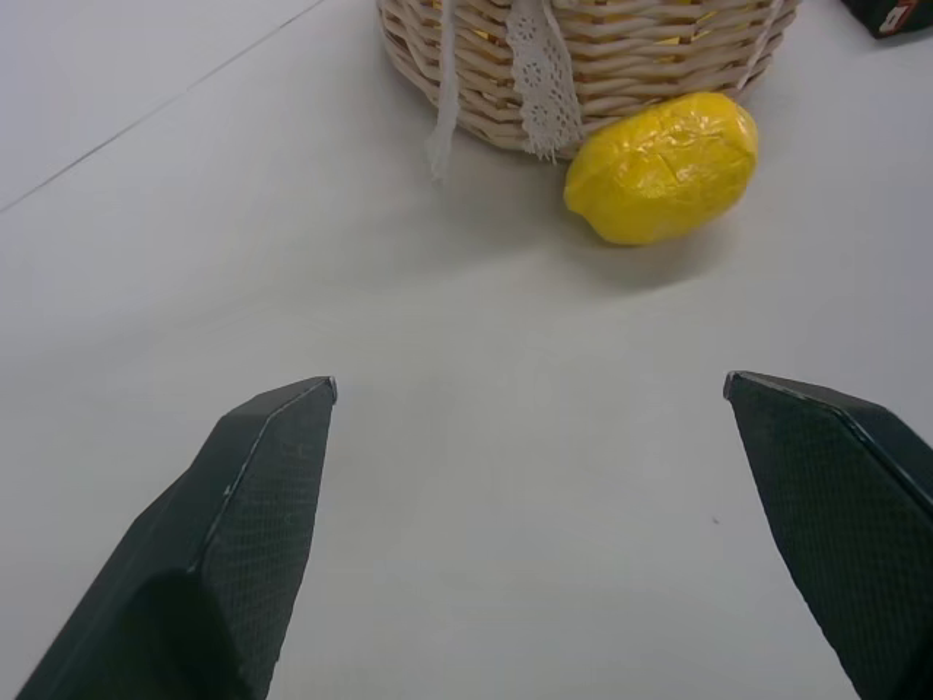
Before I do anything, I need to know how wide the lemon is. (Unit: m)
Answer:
Edge to edge, the lemon spans 0.049m.
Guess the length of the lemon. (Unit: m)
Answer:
The longest side of the lemon is approximately 0.071m.
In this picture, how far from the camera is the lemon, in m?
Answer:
In camera coordinates, the lemon has a depth of 0.207m.
